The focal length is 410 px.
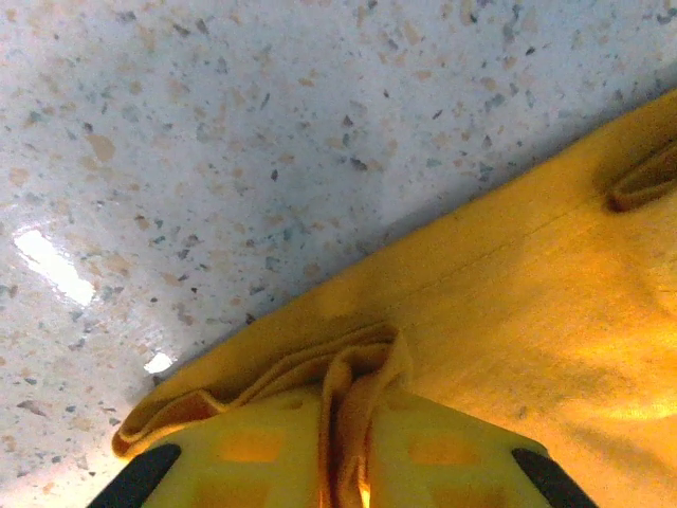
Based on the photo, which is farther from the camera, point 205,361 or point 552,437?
point 552,437

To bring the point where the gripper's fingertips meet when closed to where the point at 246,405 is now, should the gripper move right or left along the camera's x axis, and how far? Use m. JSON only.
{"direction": "left", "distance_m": 0.018}

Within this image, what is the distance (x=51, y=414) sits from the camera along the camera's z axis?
0.085m

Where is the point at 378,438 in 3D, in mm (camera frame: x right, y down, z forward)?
(6, 30, 66)

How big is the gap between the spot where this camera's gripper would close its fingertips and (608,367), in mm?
65

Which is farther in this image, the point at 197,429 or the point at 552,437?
the point at 552,437

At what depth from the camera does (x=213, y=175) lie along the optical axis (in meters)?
0.074

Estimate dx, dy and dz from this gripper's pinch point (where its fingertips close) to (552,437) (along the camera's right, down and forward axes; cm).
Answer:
(5.4, 1.3, 1.1)

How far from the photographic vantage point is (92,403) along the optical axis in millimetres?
86

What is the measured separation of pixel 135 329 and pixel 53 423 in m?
0.029

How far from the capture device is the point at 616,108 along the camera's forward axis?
82 mm

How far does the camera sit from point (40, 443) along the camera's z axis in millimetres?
87

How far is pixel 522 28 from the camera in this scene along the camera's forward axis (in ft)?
0.242

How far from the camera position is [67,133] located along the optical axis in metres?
0.069

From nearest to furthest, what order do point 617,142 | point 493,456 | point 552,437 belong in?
point 493,456
point 617,142
point 552,437

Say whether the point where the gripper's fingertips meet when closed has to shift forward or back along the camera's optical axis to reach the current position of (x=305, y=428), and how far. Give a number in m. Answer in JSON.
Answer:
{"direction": "back", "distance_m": 0.024}

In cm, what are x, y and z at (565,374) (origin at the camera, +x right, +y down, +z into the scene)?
(5.4, 2.9, 9.7)

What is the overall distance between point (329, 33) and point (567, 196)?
0.181 ft

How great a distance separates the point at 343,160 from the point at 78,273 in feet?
0.177

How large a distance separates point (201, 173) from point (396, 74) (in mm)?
39

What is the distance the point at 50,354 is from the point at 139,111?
5.1cm

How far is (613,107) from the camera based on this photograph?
0.268 ft

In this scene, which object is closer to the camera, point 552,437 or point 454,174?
point 454,174

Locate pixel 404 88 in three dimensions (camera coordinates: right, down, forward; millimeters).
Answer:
(12, -30, 74)

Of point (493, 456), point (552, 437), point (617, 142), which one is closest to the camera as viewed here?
point (493, 456)

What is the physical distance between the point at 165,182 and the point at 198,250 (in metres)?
0.014

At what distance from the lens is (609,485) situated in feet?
0.384
